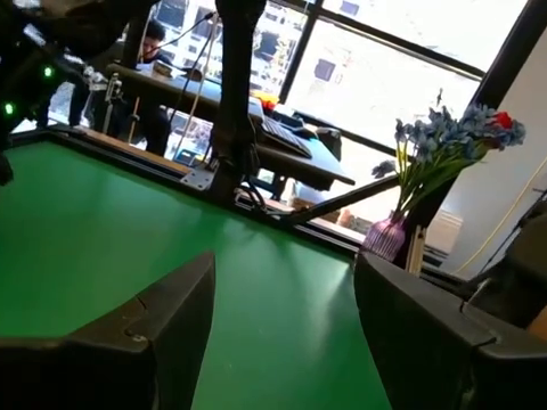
is the spot at (295, 144) further away than 0.5 meters from cam
(Y/N)
Y
Estimate depth: the spot at (513, 202). Roughly is fine.
3.1 meters
distance from camera to the spot at (115, 264)? Roughly is fine.
0.4 meters
How far off is the spot at (109, 249) from whoever took this picture? Roughly is fine.
0.5 meters
